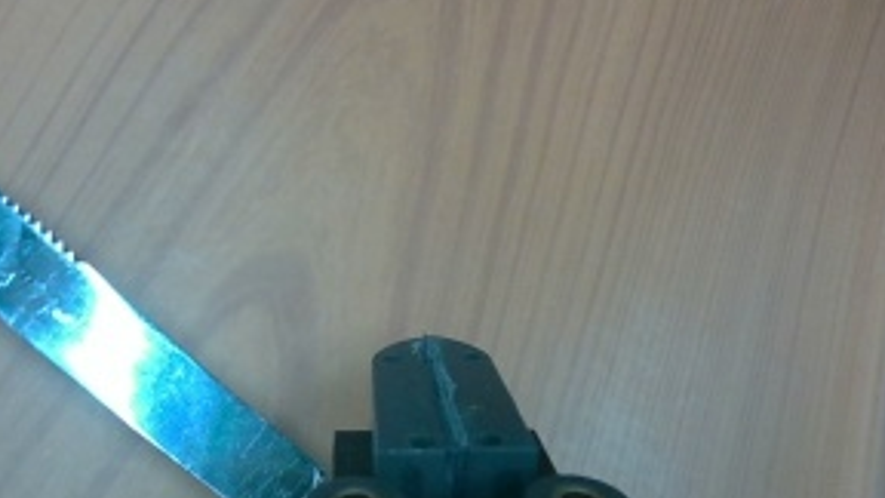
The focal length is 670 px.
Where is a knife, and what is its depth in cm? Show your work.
Pixel: (38, 287)
Edges: (17, 329), (77, 259)
Apparent size = sqrt((77 - 17)^2 + (329 - 259)^2) = 92 px
Actual size ≈ 1.5 cm
Distance = focal length * actual size / apparent size = 670 * 1.5 / 92 = 10.9 cm
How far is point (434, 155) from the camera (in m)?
0.134
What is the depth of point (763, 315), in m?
0.132
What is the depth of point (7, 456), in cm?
10.9
